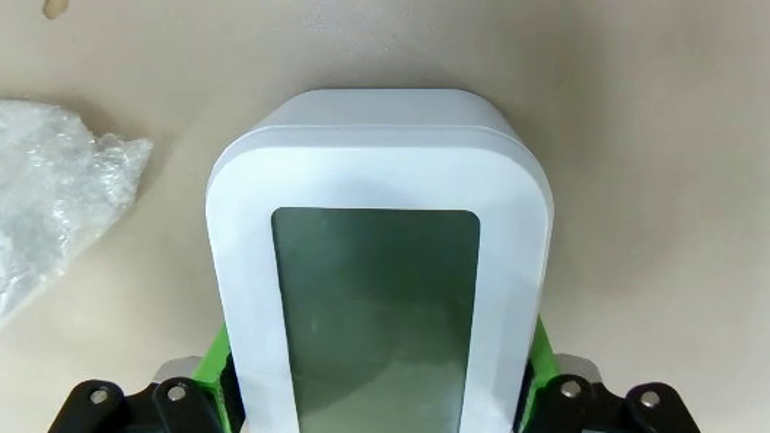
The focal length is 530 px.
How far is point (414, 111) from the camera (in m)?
0.10
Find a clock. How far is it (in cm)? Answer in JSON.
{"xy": [379, 236], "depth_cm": 9.1}
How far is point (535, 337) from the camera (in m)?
0.11
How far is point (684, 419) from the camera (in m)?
0.08
